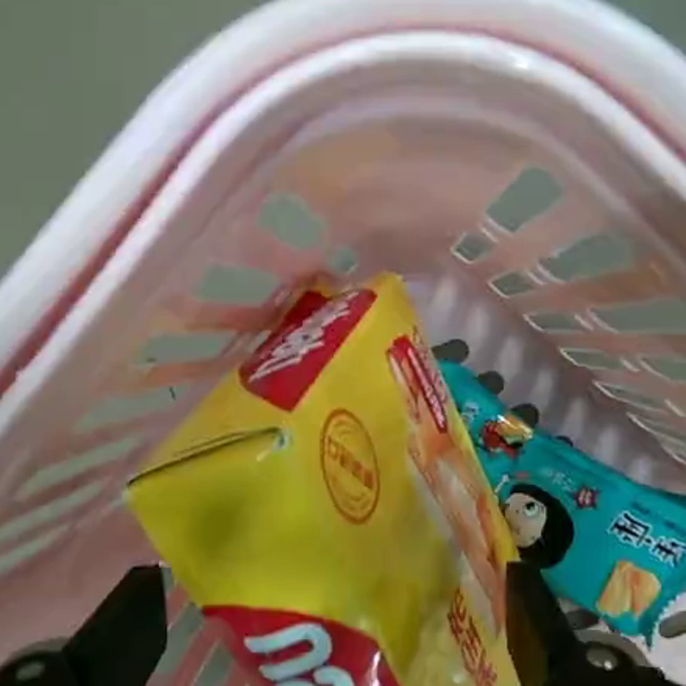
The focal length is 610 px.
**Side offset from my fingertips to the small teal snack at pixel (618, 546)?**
Roughly 3.5 inches to the right for the small teal snack at pixel (618, 546).

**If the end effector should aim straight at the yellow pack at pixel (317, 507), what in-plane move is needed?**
0.0 inches to the left and 1.4 inches up in the end effector's frame.

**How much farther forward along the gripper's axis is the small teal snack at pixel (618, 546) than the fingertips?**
1.5 inches ahead.

